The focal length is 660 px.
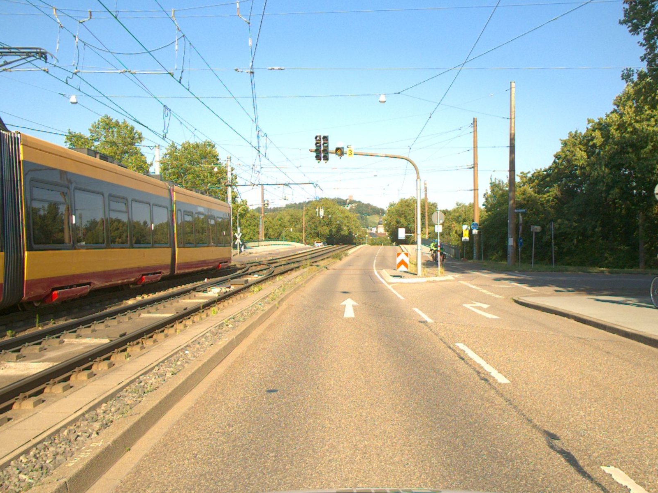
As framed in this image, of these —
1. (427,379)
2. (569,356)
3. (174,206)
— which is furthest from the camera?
(174,206)

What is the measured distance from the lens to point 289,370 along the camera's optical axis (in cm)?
816

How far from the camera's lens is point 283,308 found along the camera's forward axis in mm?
15867

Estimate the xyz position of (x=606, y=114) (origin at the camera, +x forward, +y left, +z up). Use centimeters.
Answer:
(4747, -2016, 916)

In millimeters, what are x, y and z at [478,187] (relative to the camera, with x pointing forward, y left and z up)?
(55957, -12712, 4816)

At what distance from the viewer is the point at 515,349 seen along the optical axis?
9.79 m

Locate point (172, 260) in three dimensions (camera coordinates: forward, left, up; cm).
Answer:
(2273, 529, -45)

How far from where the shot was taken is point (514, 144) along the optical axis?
43.0m

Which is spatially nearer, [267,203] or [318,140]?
[318,140]

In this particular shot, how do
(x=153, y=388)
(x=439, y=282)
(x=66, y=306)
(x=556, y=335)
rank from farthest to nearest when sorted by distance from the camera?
(x=439, y=282), (x=66, y=306), (x=556, y=335), (x=153, y=388)

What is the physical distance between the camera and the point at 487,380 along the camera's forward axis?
7532 millimetres

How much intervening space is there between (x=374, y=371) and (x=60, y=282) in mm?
8430

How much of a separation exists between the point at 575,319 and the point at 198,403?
961 cm

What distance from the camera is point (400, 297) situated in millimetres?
19560

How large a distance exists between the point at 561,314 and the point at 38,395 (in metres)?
11.0

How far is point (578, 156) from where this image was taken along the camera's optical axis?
42960 millimetres

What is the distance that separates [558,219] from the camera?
46239mm

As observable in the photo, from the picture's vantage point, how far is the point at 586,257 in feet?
151

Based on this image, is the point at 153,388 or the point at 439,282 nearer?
the point at 153,388

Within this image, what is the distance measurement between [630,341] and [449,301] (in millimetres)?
7751

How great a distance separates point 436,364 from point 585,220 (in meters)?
42.2

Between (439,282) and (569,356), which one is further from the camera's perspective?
(439,282)

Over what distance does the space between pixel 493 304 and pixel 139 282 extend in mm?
10431
